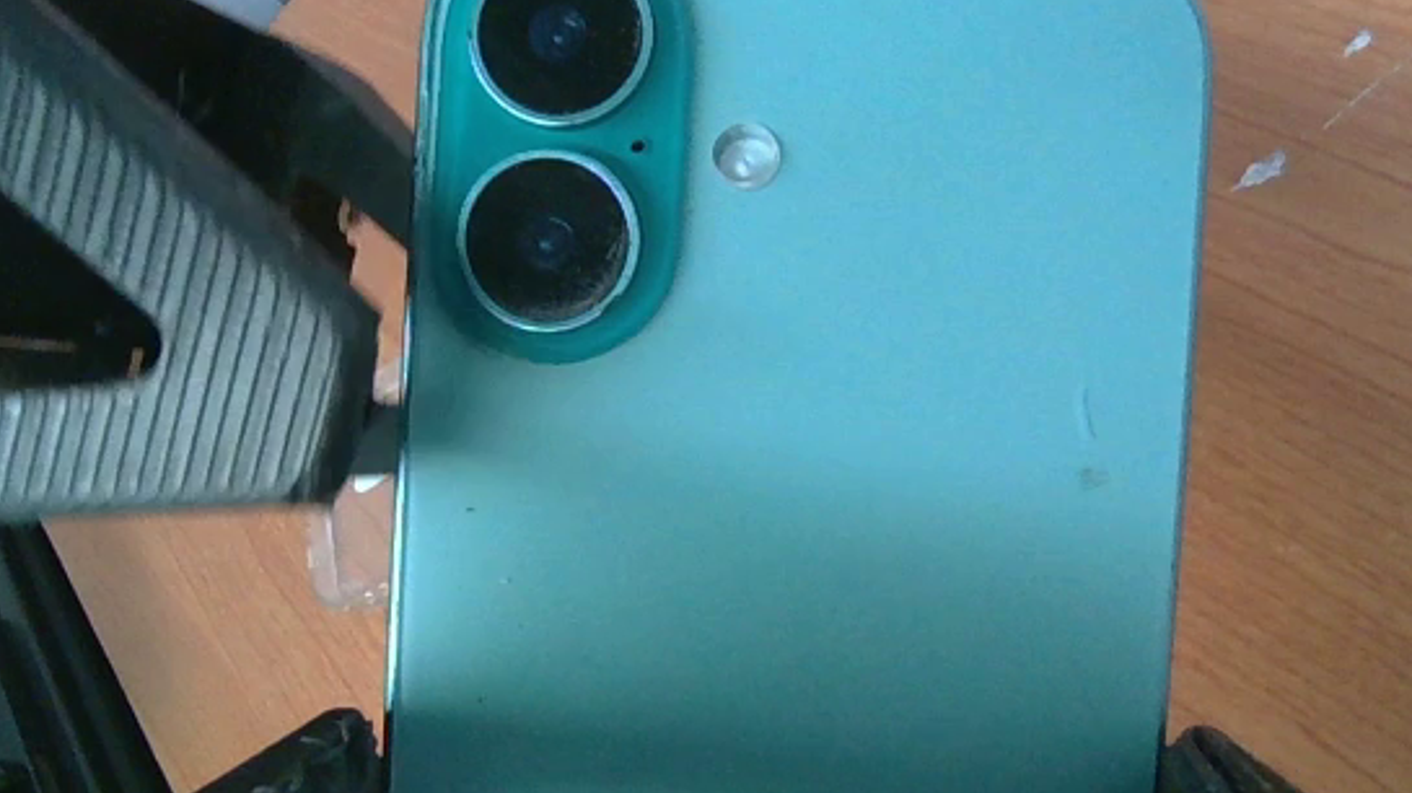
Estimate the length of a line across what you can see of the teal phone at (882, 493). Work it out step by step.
True size ~ 6.7 cm
Edges: (403, 469), (1179, 509)
Apparent size = sqrt((1179 - 403)**2 + (509 - 469)**2) = 777 px
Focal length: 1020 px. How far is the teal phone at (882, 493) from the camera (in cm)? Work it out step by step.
Distance = focal length * true size / apparent size = 1020 * 6.7 / 777 = 8.8 cm
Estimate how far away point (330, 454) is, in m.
0.075
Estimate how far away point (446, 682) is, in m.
0.089
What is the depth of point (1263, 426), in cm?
21.5
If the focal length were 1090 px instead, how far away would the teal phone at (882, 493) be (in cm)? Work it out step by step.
Distance = focal length * true size / apparent size = 1090 * 6.7 / 777 = 9.4 cm
